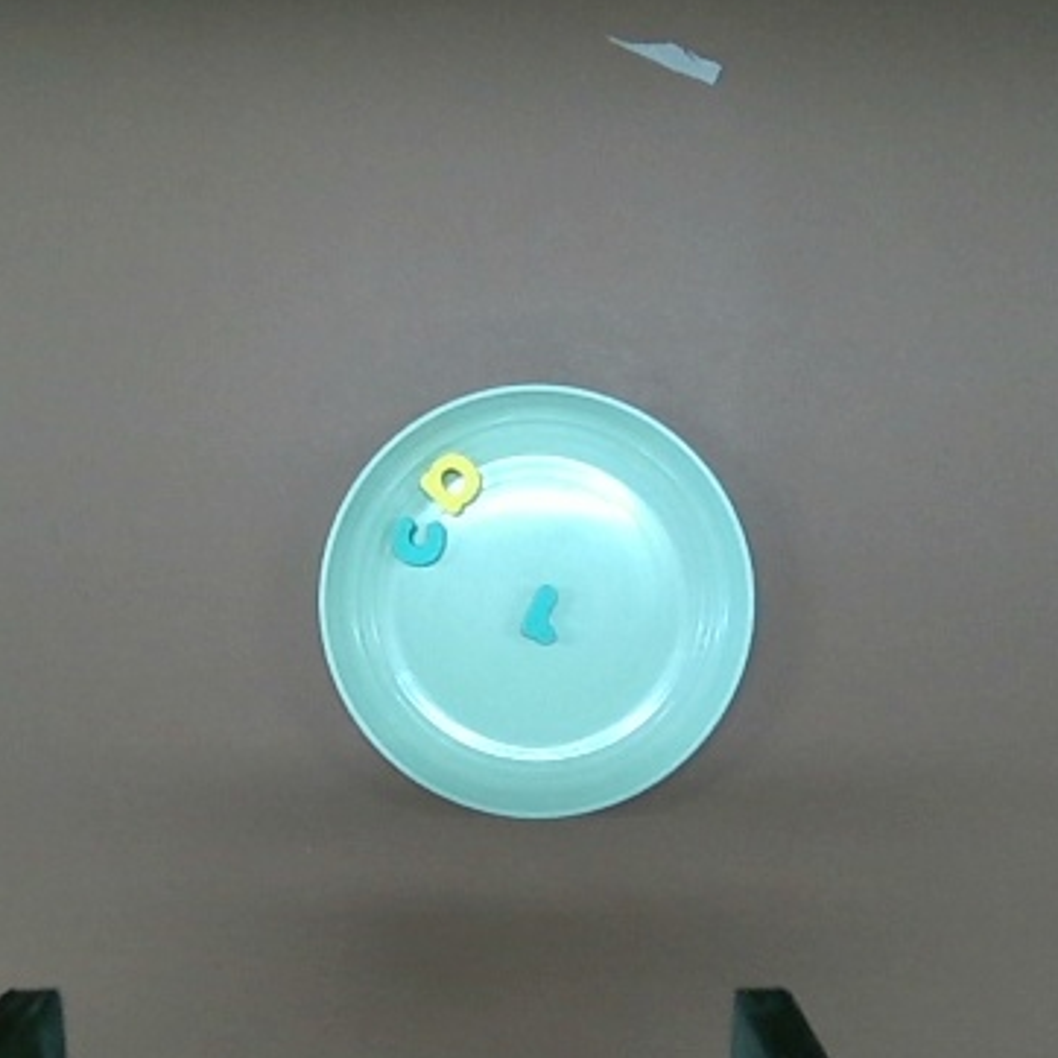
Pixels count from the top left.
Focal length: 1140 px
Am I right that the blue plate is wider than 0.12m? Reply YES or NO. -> YES.
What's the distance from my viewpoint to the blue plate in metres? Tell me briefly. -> Depth: 0.537m.
